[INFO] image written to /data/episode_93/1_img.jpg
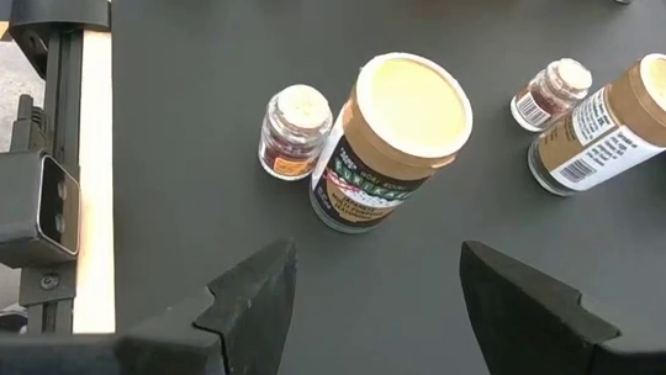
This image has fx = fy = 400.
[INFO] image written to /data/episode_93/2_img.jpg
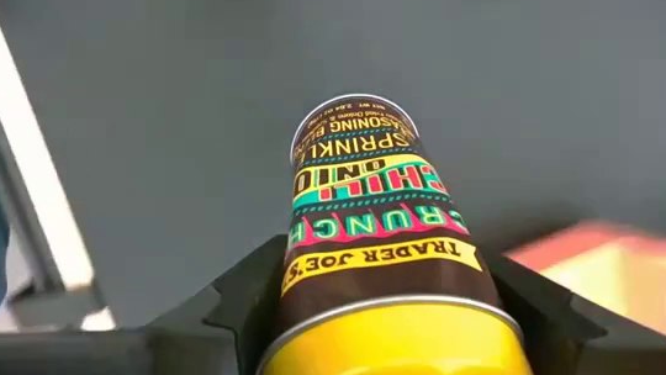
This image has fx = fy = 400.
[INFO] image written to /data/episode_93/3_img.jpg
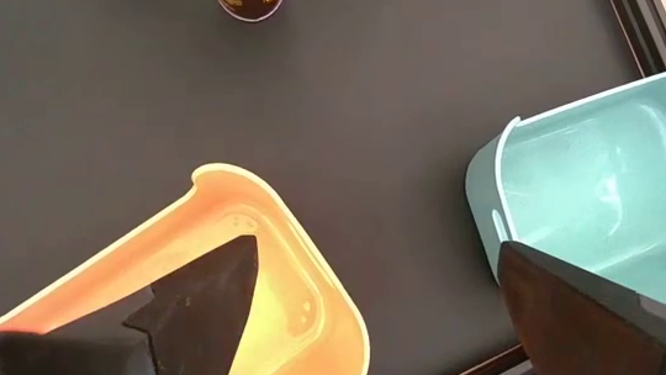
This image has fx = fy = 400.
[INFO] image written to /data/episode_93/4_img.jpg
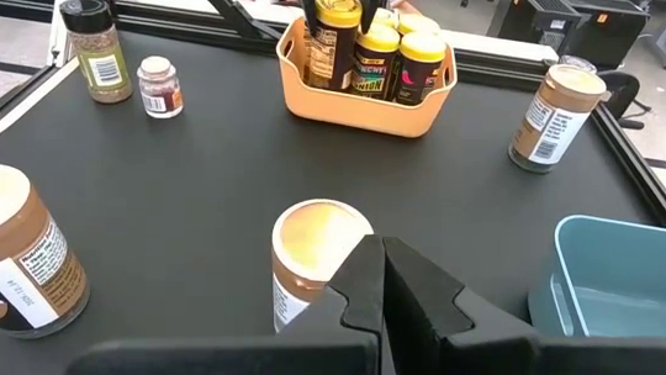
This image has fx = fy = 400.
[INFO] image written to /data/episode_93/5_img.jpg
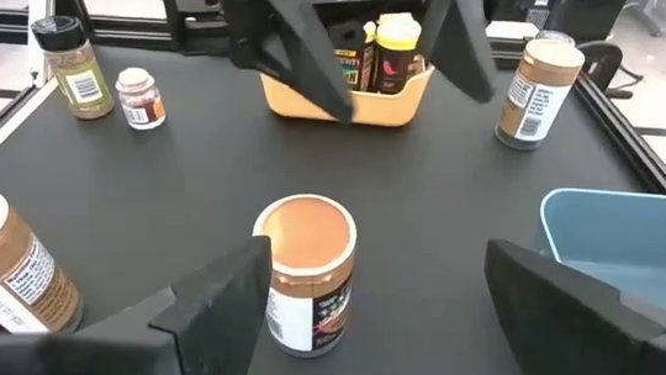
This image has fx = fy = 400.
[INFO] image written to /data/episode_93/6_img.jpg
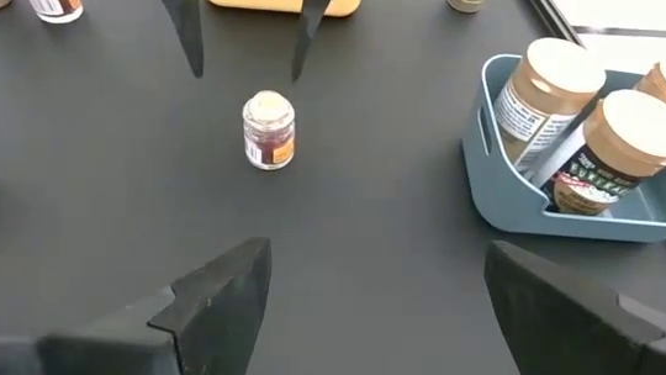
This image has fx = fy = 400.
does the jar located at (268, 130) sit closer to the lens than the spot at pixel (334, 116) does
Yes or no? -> Yes
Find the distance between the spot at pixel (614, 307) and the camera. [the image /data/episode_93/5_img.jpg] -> Around 6.6 centimetres
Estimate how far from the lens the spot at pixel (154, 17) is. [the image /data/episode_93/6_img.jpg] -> Around 42.5 centimetres
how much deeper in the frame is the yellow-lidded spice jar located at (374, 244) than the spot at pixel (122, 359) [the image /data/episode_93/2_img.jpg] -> Around 4.2 centimetres
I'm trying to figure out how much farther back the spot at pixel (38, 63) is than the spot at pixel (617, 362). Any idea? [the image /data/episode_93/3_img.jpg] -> Around 21.4 centimetres
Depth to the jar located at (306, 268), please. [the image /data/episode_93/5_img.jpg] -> Around 21.1 centimetres
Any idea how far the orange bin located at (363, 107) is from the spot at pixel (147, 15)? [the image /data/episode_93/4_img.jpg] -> Around 38.7 centimetres
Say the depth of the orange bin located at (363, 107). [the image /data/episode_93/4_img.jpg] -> Around 45.1 centimetres
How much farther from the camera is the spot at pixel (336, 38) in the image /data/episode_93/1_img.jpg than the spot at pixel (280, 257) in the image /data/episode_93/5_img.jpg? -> 12.8 centimetres
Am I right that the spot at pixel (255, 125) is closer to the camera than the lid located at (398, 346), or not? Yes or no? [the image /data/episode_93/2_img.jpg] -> No
